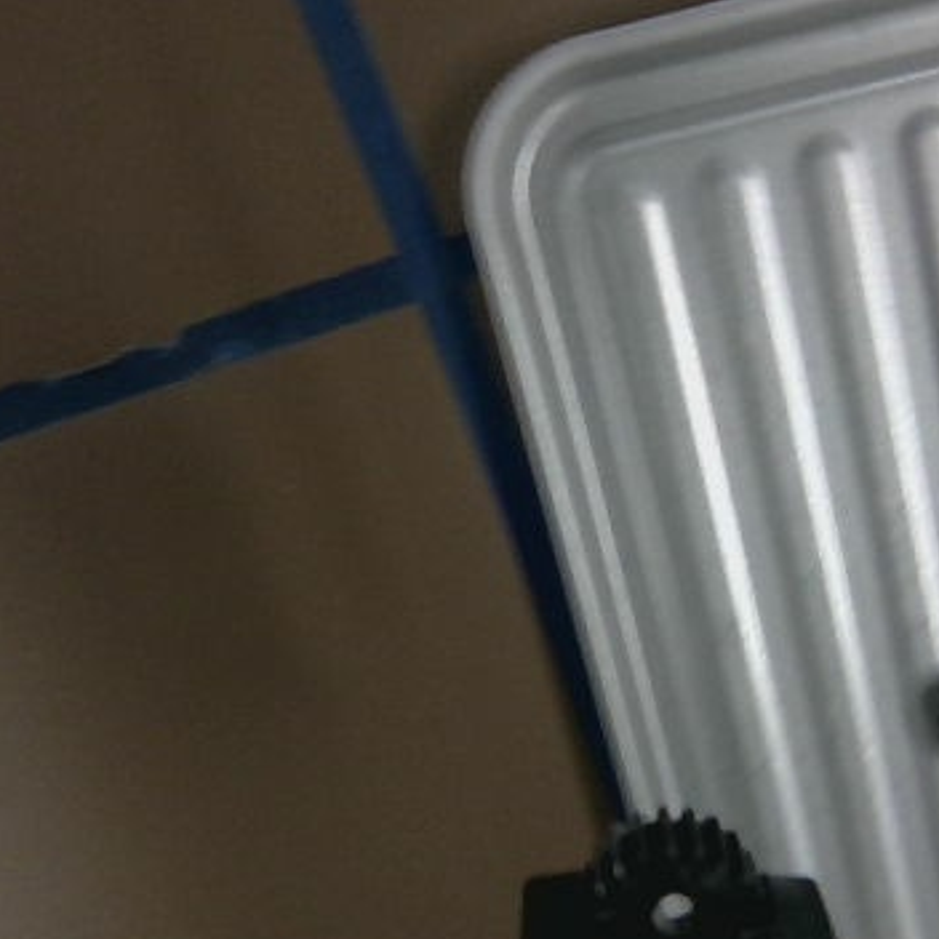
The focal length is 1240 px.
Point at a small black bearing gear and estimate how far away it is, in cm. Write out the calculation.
Location: (676, 889)
Edge pixels: (597, 913), (770, 907)
Size in the image = sqrt((770 - 597)^2 + (913 - 907)^2) = 173 px
Real size ≈ 2.0 cm
Depth = focal length * real size / size in the image = 1240 * 2.0 / 173 = 14.3 cm
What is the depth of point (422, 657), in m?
0.258
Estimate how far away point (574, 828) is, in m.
0.267
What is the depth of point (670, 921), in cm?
14.6
